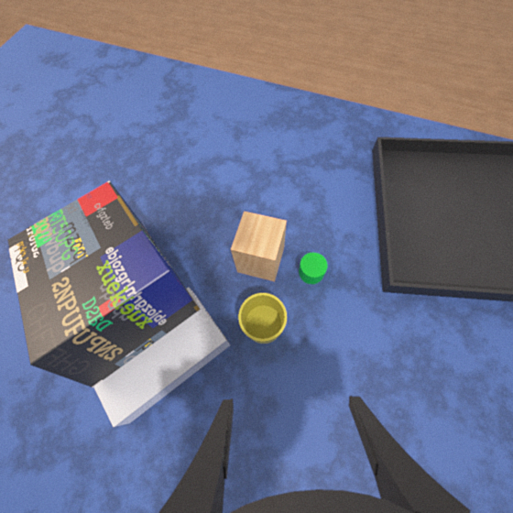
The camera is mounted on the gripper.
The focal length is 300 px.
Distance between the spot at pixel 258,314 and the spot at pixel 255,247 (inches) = 2
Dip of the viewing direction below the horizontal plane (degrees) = 66
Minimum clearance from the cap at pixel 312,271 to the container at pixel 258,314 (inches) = 1
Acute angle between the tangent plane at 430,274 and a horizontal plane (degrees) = 0
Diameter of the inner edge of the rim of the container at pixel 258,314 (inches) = 1
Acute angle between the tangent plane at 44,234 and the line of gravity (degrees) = 75
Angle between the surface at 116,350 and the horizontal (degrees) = 75
